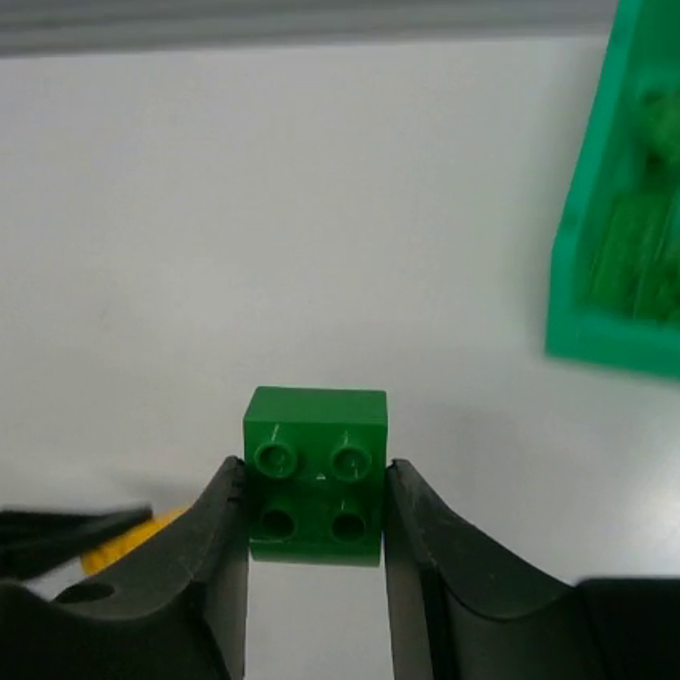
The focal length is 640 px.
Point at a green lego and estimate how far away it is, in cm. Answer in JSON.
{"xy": [315, 442], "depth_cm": 13.3}
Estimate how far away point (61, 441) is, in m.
0.492
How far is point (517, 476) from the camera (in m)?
0.356
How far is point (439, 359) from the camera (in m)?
0.384
